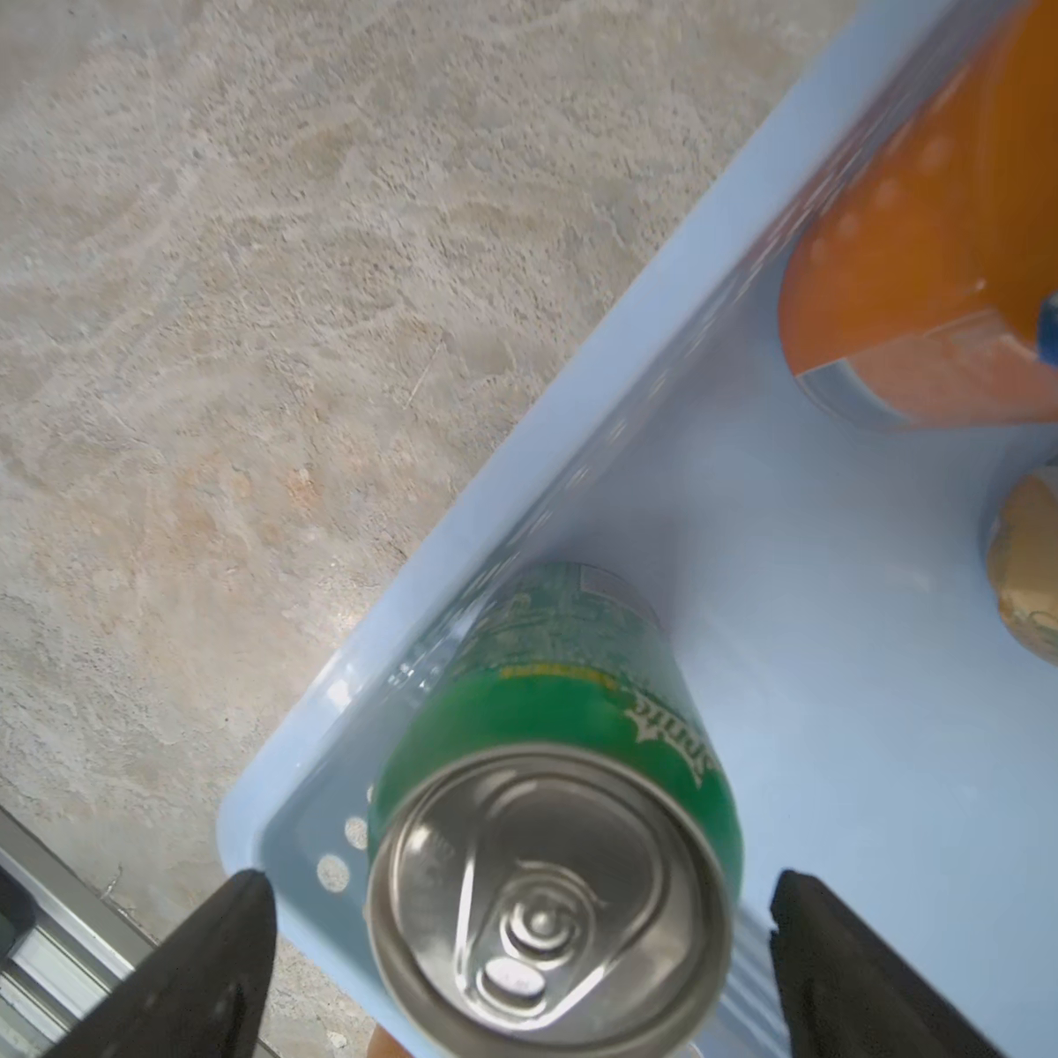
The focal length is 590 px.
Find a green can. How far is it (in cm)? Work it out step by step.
Location: (555, 861)
Opposite edges: (370, 810), (734, 810)
Span in pixels = 734 − 370 = 364 px
Actual span ≈ 5.7 cm
Distance from the camera = focal length × actual span ÷ span in pixels = 590 × 5.7 ÷ 364 = 9.2 cm
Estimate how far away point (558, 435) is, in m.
0.108
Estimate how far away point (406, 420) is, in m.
0.197
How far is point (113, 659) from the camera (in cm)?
22.5
